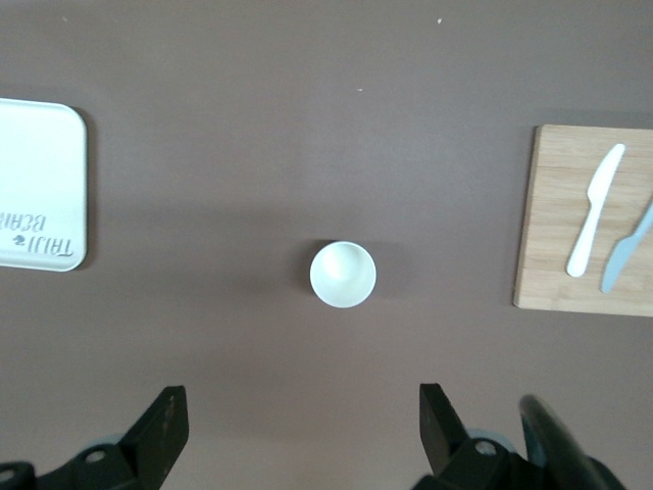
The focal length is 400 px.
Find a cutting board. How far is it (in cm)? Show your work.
Position in the image: (567, 153)
Opposite edges: (583, 311), (592, 128)
Span in pixels = √((592 − 583)² + (311 − 128)²) = 183 px
Actual span ≈ 23.6 cm
Depth = focal length × actual span / span in pixels = 400 × 23.6 / 183 = 51.6 cm
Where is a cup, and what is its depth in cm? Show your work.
Position in the image: (343, 270)
Opposite edges: (320, 251), (366, 297)
Span in pixels = √((366 − 320)² + (297 − 251)²) = 65 px
Actual span ≈ 7.5 cm
Depth = focal length × actual span / span in pixels = 400 × 7.5 / 65 = 46.2 cm
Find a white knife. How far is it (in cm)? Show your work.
Position in the image: (599, 186)
Opposite edges: (571, 276), (613, 147)
Span in pixels = √((613 − 571)² + (276 − 147)²) = 136 px
Actual span ≈ 16.8 cm
Depth = focal length × actual span / span in pixels = 400 × 16.8 / 136 = 49.4 cm
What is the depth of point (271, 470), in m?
0.578
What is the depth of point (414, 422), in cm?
56.2
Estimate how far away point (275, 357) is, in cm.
55.4
